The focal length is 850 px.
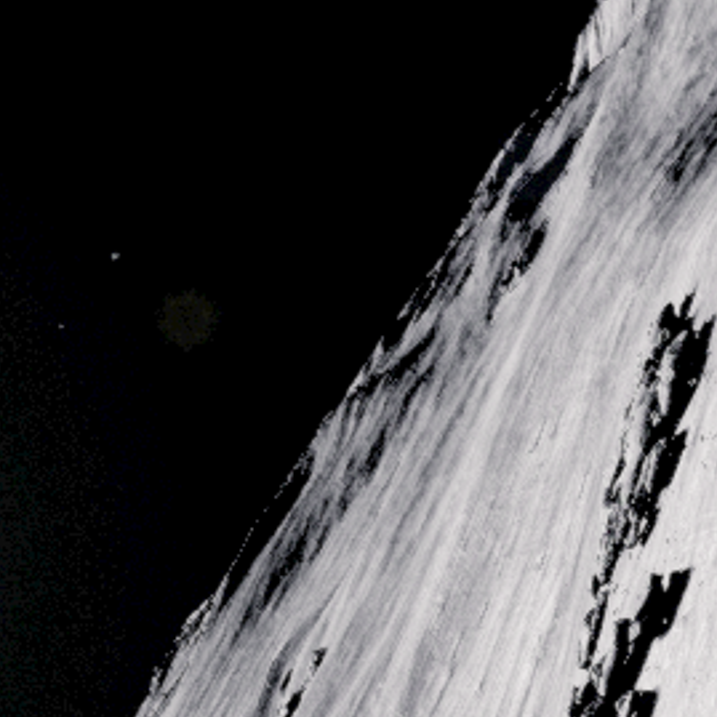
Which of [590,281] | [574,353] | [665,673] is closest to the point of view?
[665,673]

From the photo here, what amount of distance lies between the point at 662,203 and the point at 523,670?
953 inches

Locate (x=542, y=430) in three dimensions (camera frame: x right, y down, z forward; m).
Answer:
(8.39, 2.92, 39.63)

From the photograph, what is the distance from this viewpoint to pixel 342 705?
66.8 metres

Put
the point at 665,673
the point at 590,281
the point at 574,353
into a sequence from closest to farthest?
the point at 665,673, the point at 574,353, the point at 590,281

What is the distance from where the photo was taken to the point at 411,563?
7669 centimetres

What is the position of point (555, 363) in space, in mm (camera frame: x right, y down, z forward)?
(10299, -90, 44923)

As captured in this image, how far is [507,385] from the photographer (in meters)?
68.4

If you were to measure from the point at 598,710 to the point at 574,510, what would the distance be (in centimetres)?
1857

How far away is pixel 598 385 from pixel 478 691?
11.2m

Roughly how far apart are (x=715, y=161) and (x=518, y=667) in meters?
20.8

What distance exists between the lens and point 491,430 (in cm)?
6044

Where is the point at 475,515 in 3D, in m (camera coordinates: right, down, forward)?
(6.37, 8.03, 47.59)

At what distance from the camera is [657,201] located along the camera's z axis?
43583mm

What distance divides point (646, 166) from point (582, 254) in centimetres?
845

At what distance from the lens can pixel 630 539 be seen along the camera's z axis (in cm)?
1270

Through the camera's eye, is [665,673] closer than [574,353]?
Yes

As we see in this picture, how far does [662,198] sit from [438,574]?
25.0 m

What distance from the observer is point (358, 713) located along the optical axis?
2271 inches

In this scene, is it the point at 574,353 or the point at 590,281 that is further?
the point at 590,281

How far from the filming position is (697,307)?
17.4m

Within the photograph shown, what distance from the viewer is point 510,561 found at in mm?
34787
